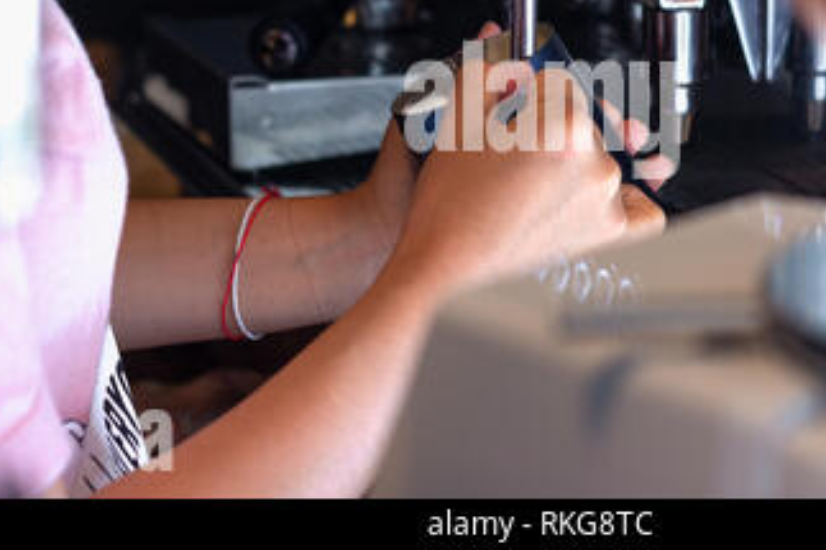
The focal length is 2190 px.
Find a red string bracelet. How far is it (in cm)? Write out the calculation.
Position in the image: (233, 267)
Endpoints: (228, 338), (267, 188)
Span in pixels = √((267 − 228)² + (338 − 188)²) = 155 px
Actual span ≈ 6.5 cm
Distance = focal length × actual span ÷ span in pixels = 2190 × 6.5 ÷ 155 = 91.8 cm
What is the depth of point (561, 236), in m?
0.697
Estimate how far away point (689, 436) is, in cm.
48.5
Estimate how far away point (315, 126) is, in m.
1.141
